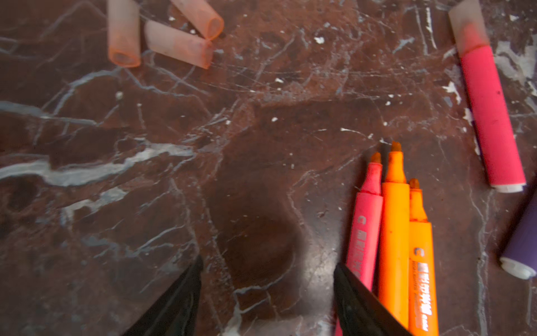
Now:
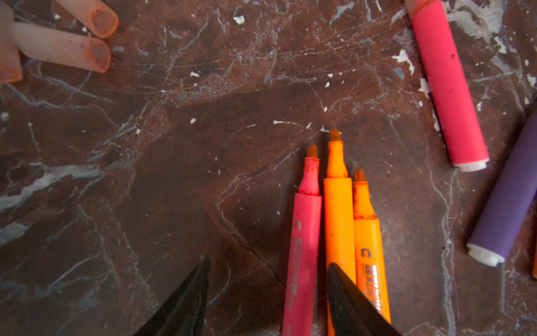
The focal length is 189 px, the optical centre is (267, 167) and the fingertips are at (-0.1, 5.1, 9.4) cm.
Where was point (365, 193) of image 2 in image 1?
[419, 199]
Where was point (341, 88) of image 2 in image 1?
[399, 107]
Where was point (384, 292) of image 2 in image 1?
[433, 289]
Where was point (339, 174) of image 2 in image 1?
[400, 180]
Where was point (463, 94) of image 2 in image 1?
[506, 125]
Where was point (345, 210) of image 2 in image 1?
[404, 211]
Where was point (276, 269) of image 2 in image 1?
[335, 258]
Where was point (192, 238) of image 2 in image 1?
[264, 221]
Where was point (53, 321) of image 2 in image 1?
[138, 279]
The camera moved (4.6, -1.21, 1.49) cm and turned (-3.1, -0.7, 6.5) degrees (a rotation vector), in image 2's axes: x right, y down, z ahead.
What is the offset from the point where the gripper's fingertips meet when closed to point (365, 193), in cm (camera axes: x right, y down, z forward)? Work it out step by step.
Same point in image 1: (419, 199)
Lens distortion: small
Without the rotation = (419, 199) rotated by (3.1, 0.7, -6.5) degrees = (424, 171)
Shift in x = 424 - 365 = 59 px
Pixels from centre = 424 - 267 = 157 px
Depth = (focal length · move right - pixels from centre · move ahead) / shift = (189 · 4.6 - 157 · 1.49) / 59 = (869.4 - 233.93) / 59 = 635.47 / 59 = 10.8 cm
Right of the camera = (x - centre x) · depth / focal length = (365 - 267) · 10.8 / 189 = 5.6 cm
Down from the camera = (y - centre y) · depth / focal length = (193 - 167) · 10.8 / 189 = 1.5 cm
From the fingertips = (right, down, depth) - fingertips = (5.6, 1.5, 10.8) - (-0.1, 5.1, 9.4) = (5.7, -3.6, 1.4) cm
Between the fingers? no
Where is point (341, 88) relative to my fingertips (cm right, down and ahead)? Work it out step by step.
Same point in image 1: (399, 107)
Lens distortion: small
Without the rotation = (399, 107) rotated by (3.1, 0.7, -6.5) degrees = (397, 80)
Shift in x = 397 - 341 = 56 px
Pixels from centre = 397 - 267 = 130 px
Depth = (focal length · move right - pixels from centre · move ahead) / shift = (189 · 4.6 - 130 · 1.49) / 56 = (869.4 - 193.7) / 56 = 675.7 / 56 = 12.1 cm
Right of the camera ≈ 4.7 cm
Down from the camera ≈ -4.7 cm
From the fingertips = (right, down, depth) - fingertips = (4.7, -4.7, 12.1) - (-0.1, 5.1, 9.4) = (4.8, -9.8, 2.7) cm
Between the fingers? no
